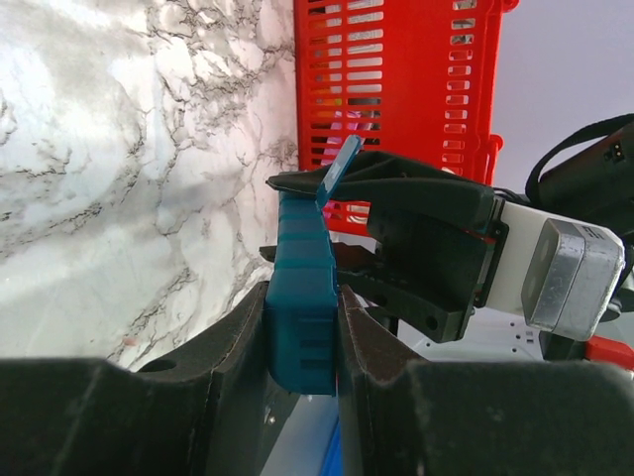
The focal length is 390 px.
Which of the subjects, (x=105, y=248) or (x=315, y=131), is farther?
(x=315, y=131)

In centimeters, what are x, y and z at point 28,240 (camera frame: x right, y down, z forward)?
(-12.4, -0.1, 16.3)

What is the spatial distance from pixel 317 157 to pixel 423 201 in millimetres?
334

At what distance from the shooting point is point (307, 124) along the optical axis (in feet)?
1.677

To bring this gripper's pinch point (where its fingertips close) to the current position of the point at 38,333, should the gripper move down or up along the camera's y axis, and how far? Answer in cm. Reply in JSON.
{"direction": "down", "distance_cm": 2.1}

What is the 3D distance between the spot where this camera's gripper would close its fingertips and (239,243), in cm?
22.8

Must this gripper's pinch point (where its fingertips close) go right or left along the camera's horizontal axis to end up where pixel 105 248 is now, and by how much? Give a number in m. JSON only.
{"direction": "left", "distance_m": 0.107}

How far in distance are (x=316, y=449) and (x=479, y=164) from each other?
1.939ft

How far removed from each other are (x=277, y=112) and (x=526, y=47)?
564 millimetres

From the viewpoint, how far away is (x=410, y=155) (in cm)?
47.8

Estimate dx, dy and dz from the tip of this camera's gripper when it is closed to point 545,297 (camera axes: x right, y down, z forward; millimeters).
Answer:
(100, 4, 10)

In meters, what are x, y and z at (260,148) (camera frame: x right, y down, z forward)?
(-0.062, -0.098, 0.401)

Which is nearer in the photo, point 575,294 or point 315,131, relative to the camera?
point 575,294

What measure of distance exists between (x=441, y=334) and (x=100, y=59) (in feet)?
0.745

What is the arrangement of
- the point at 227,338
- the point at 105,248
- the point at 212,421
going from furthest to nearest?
1. the point at 105,248
2. the point at 227,338
3. the point at 212,421

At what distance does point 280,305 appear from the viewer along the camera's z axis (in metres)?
0.116

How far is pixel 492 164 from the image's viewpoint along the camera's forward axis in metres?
0.438

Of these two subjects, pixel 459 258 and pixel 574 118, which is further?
pixel 574 118

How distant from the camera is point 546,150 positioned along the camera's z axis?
29.56 inches

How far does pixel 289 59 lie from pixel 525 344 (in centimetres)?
46.6

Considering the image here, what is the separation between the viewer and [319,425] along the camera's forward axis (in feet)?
2.419

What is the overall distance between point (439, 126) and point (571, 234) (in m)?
0.327

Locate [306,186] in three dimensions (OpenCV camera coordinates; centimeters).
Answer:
(-0.7, -3.2, 22.2)

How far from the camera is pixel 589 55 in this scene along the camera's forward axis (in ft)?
2.288

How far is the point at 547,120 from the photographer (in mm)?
739

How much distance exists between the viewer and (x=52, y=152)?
0.563 feet

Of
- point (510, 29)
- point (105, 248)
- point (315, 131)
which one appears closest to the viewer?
point (105, 248)
